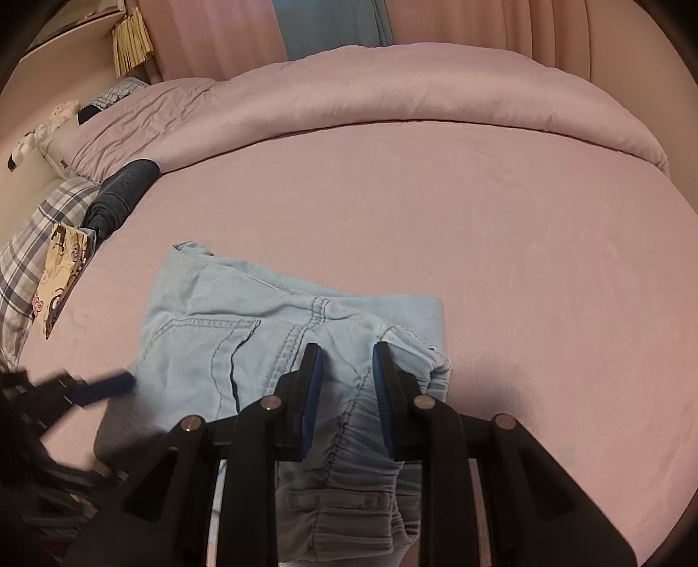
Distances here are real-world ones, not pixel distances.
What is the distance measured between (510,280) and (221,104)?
0.915 metres

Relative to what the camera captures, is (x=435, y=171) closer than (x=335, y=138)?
Yes

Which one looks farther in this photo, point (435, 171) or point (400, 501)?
point (435, 171)

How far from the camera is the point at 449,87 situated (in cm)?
29.4

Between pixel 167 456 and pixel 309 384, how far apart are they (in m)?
0.057

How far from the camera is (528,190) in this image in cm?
21.4

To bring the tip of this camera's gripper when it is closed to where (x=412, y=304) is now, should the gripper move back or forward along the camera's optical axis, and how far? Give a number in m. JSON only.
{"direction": "forward", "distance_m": 0.026}

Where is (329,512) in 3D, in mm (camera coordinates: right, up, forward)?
(-10, -103, 87)

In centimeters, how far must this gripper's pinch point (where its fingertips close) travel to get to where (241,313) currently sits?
7.5

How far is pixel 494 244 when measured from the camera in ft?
0.606

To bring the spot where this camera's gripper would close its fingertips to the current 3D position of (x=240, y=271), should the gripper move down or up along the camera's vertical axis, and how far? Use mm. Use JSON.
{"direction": "up", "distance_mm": 44}

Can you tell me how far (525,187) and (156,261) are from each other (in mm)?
421

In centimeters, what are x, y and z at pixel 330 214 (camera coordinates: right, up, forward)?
(-1.9, 6.4, 24.1)

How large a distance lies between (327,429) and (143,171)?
25.14 inches

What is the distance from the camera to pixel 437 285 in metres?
0.173

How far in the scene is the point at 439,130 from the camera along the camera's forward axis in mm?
313

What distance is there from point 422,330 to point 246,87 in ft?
3.086

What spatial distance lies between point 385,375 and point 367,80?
1.401ft

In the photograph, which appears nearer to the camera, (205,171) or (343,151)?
(343,151)

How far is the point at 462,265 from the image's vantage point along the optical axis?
0.588 ft

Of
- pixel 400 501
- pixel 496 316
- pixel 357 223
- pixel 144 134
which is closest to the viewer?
pixel 400 501

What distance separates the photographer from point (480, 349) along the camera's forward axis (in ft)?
0.467

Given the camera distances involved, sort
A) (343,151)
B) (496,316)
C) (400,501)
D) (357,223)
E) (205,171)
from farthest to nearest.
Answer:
(205,171) → (343,151) → (357,223) → (496,316) → (400,501)

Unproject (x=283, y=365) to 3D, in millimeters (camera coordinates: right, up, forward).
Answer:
(-35, -42, 130)

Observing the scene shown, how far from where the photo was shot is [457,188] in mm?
233

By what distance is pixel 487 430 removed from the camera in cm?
6.7

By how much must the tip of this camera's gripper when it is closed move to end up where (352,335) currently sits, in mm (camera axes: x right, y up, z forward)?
(0, 10, 5)
